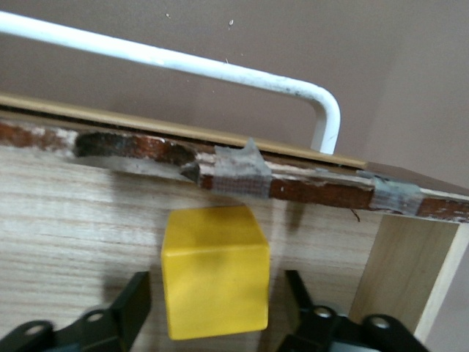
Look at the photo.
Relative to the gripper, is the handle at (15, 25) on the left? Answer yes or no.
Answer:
Yes
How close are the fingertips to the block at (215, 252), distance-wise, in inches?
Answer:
About 2.0 in from the block at (215, 252).
